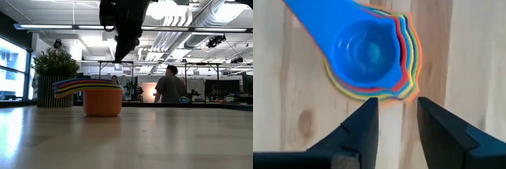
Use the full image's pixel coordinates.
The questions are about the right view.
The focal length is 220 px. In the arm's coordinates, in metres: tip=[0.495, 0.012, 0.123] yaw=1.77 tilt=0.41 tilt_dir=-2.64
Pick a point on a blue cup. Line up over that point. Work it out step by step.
Blue cup: at (362, 48)
Where the gripper would land: (403, 94)
Offset right in the image ≈ -0.034 m
Offset up in the image ≈ 0.039 m
Image right, in the arm's axes = (cos(yaw), sin(yaw)) = (cos(1.77), sin(1.77)) = (-0.198, 0.980)
Image up, in the arm's axes = (-sin(yaw), cos(yaw)) = (-0.980, -0.198)
Move = offset right × image right + offset up × image up = -0.034 × (-0.198, 0.980) + 0.039 × (-0.980, -0.198) = (-0.031, -0.041) m
New position = tip + move = (0.495, 0.012) + (-0.031, -0.041) = (0.464, -0.029) m
Length of the move = √((-0.031)² + (-0.041)²) = 0.051 m
Lined up before the move (within 0.02 m)? 0.051 ≥ 0.02, so no
